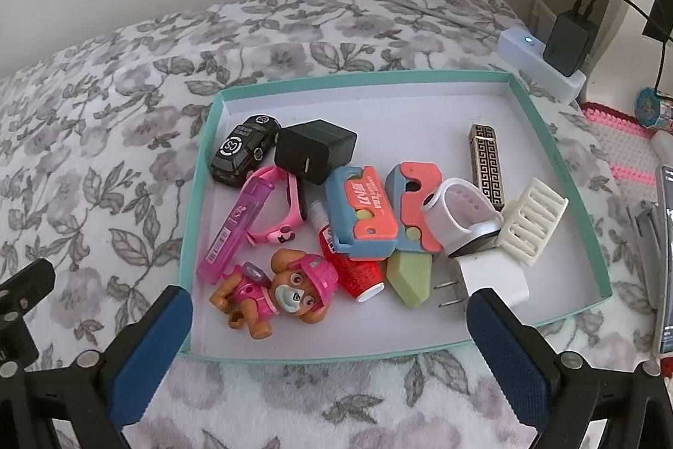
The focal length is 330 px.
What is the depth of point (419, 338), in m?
0.190
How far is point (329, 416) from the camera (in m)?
0.169
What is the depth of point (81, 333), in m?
0.201
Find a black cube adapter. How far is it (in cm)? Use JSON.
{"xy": [574, 34], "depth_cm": 24.1}
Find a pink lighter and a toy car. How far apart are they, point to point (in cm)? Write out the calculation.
Pink lighter: at (256, 192), depth ≈ 22.1 cm
Toy car: at (250, 141), depth ≈ 25.5 cm
Difference across the image ≈ 4.2 cm
Depth difference = 25.5 - 22.1 = 3.4 cm
Straight-line distance = sqrt(difference across the image^2 + depth difference^2) = sqrt(4.2^2 + 3.4^2) = 5.4 cm
